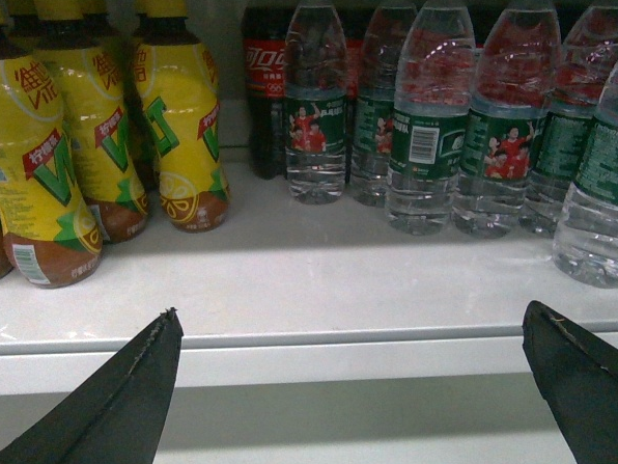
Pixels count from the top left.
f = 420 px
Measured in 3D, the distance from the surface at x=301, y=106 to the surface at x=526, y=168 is 21.4 cm.
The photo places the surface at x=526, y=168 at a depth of 35.8 cm.
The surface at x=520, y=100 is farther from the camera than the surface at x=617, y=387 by 25.5 cm.
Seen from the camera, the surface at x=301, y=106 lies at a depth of 40.8 cm.
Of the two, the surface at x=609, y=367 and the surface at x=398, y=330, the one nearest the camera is the surface at x=609, y=367.
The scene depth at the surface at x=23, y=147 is 27.6 cm.
